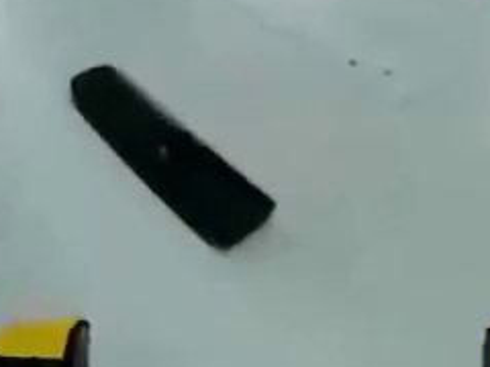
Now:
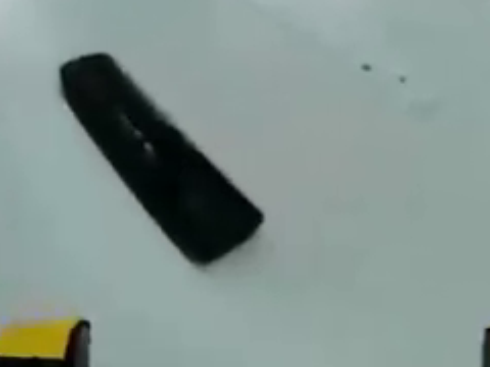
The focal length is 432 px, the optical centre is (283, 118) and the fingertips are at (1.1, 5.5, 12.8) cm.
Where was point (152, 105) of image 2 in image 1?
[161, 110]
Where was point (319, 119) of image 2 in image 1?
[313, 114]
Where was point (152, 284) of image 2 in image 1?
[166, 274]
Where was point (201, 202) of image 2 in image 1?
[214, 195]
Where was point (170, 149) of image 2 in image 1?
[181, 149]
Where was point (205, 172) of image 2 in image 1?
[217, 167]
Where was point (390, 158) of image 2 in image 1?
[383, 146]
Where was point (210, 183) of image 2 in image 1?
[223, 177]
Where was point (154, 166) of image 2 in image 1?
[166, 165]
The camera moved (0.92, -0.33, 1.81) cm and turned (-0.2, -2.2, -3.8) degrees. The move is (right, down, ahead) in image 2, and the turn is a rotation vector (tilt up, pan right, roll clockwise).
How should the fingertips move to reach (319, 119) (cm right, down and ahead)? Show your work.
Match in image 1: (313, 114)
Lens distortion: small
With the camera's turn undone = (313, 114) rotated by (0.2, 2.2, 3.8) degrees = (330, 115)
Parallax in x = 330 - 319 = 11 px
Pixels from centre = 330 - 283 = 47 px
Depth = (focal length · move right - pixels from centre · move ahead) / parallax = (432 · 0.92 - 47 · 1.81) / 11 = (397.44 - 85.07) / 11 = 312.37 / 11 = 28.4 cm
Right of the camera = (x - centre x) · depth / focal length = (319 - 283) · 28.4 / 432 = 2.4 cm
Down from the camera = (y - centre y) · depth / focal length = (119 - 118) · 28.4 / 432 = 0.1 cm
From the fingertips = (right, down, depth) - fingertips = (2.4, 0.1, 28.4) - (1.1, 5.5, 12.8) = (1.3, -5.4, 15.6) cm
Would closing now pinch that exact spot? no
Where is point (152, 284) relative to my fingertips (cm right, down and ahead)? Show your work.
Match in image 1: (166, 274)
Lens distortion: too large to triangulate
Depth by eye ≈ 16.8 cm
Right of the camera ≈ -5.6 cm
Down from the camera ≈ 7.1 cm
From the fingertips = (right, down, depth) - fingertips = (-5.6, 7.1, 16.8) - (1.1, 5.5, 12.8) = (-6.7, 1.6, 4.0) cm
Would closing now pinch that exact spot? no
